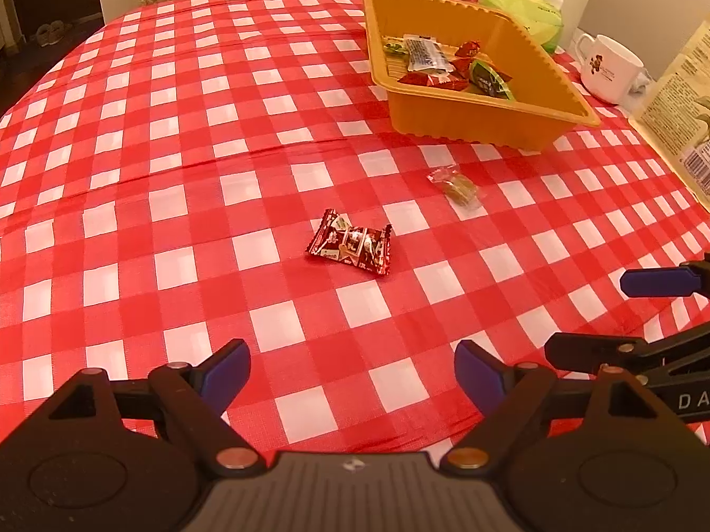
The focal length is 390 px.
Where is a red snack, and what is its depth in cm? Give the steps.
Position in the image: (350, 243)
Edge pixels: (317, 230), (389, 252)
Apparent size = sqrt((389 - 317)^2 + (252 - 230)^2) = 75 px
True size: about 5.0 cm
Distance from the camera = focal length * true size / apparent size = 390 * 5.0 / 75 = 26.0 cm
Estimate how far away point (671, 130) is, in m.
0.401
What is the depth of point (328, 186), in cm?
29.7
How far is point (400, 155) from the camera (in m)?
0.322
